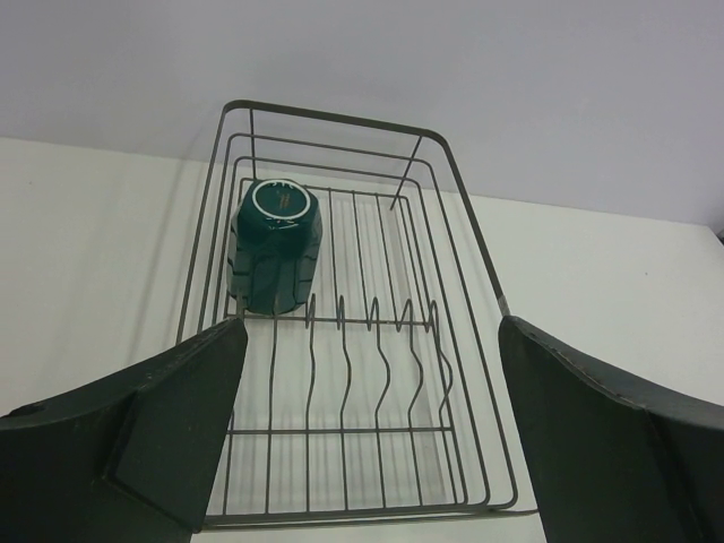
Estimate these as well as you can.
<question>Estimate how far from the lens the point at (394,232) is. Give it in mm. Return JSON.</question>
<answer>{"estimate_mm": 558}</answer>
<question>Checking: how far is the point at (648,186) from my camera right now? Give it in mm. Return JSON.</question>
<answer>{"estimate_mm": 667}</answer>
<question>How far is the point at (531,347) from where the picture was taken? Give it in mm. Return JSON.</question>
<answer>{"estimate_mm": 119}</answer>
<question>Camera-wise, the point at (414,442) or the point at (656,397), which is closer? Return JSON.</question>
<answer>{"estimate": "point at (656,397)"}</answer>
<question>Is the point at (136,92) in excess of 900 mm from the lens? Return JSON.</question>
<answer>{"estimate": false}</answer>
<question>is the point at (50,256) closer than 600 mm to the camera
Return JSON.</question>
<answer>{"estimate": true}</answer>
